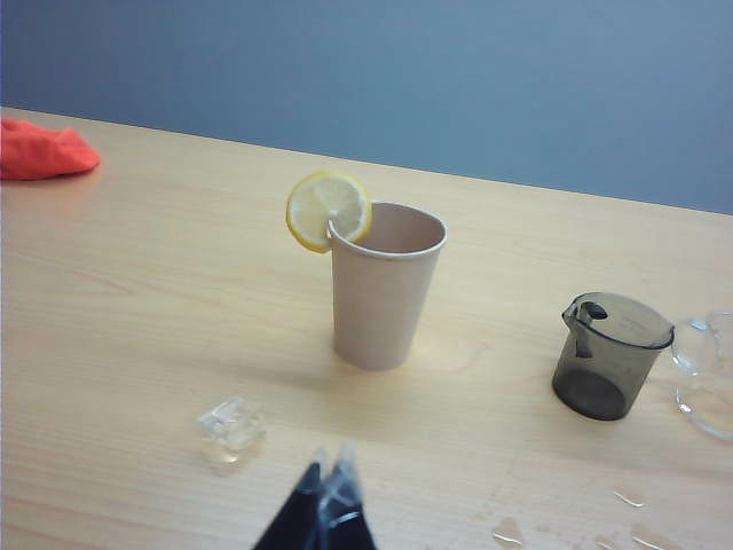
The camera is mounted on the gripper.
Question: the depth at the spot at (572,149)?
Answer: Depth: 0.671 meters.

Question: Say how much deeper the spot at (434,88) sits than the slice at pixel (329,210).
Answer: About 0.339 meters further away.

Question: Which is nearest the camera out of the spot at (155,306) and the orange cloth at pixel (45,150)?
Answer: The spot at (155,306), I think.

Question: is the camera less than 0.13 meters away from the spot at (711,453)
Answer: nope

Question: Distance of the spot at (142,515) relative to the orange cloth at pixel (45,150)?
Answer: About 0.427 meters, straight-line.

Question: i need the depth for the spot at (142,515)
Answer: 0.238 meters from the camera.

